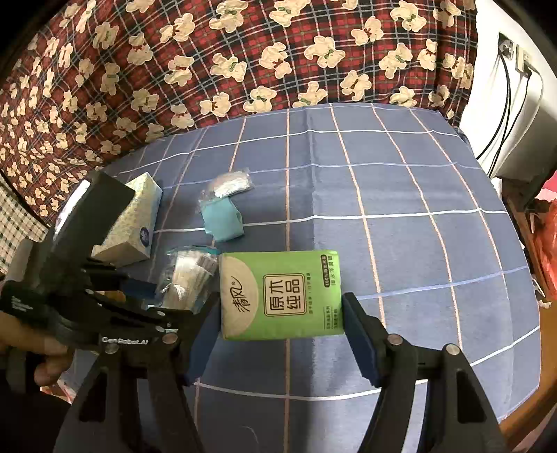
Operator: Ignore everything else; how wide is the teal cloth? Roughly is fine. Reply in plain English.
Robot: The teal cloth is approximately 0.05 m in width.
Operator: Grasp planning: width of the green tissue pack? Roughly is fine. Reply in plain English.
Robot: The width of the green tissue pack is 0.06 m.
Operator: What's the z-distance of the blue checked bedsheet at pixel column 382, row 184 from the camera? Roughly is fine. Reply in plain English.
Robot: Looking through the camera, the blue checked bedsheet is about 0.25 m away.
Operator: Say how far the green tissue pack at pixel column 273, row 294 is from the teal cloth at pixel column 221, row 216. Roughly is fine. Reply in plain English.
Robot: From the green tissue pack at pixel column 273, row 294 to the teal cloth at pixel column 221, row 216 it is 0.16 m.
